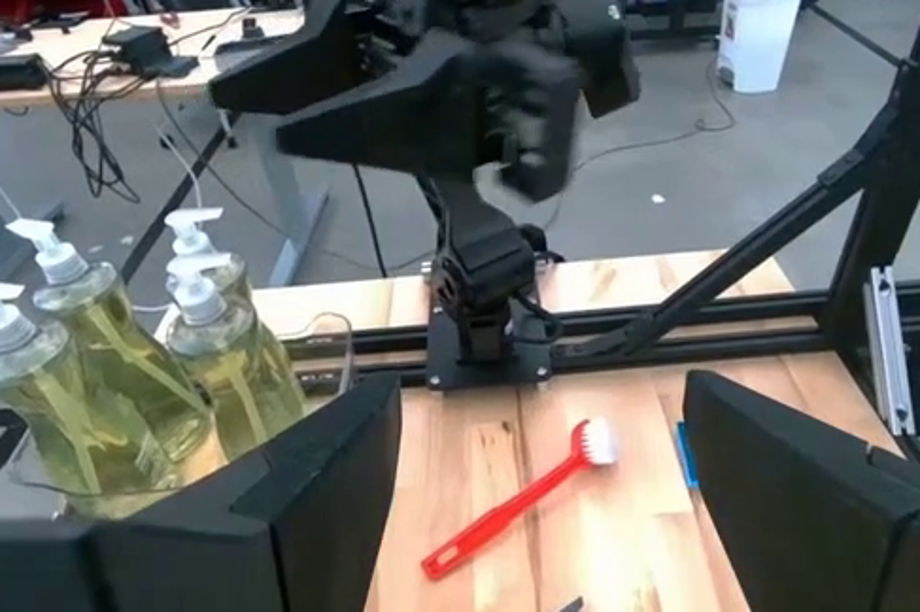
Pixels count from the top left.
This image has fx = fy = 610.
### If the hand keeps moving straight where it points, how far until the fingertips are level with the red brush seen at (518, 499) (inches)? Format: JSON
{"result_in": 12.7}

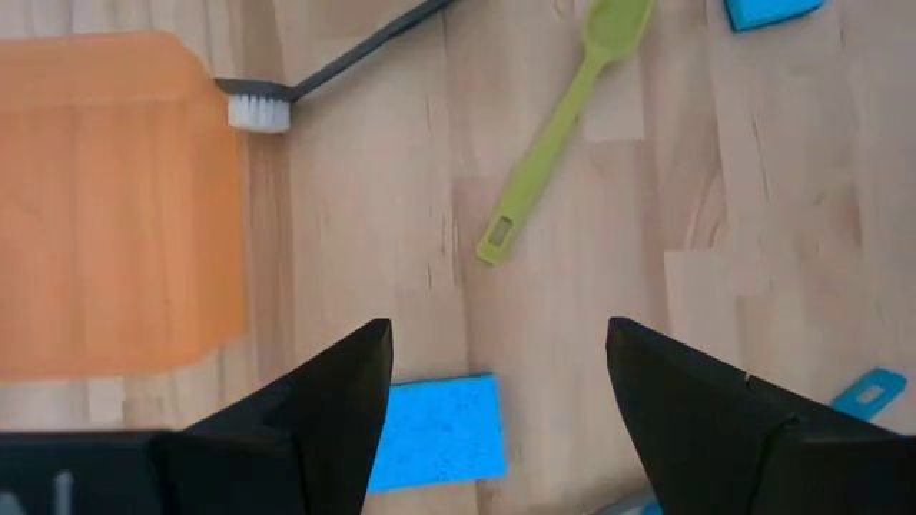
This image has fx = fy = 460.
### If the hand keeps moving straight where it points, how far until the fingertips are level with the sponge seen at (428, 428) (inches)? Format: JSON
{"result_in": 5.6}

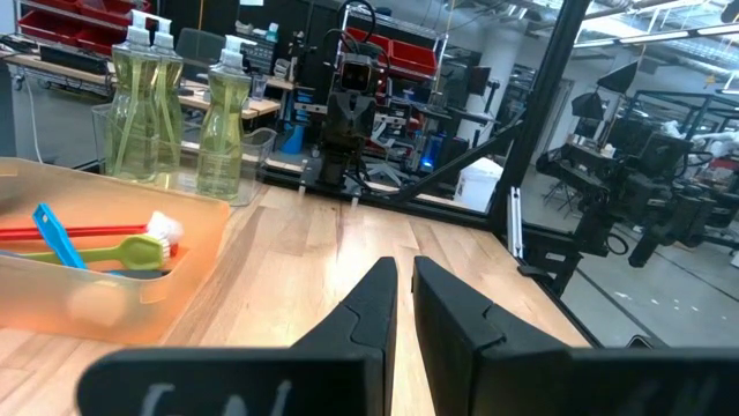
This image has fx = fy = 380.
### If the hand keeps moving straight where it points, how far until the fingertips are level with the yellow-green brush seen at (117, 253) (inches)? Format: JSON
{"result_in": 9.5}

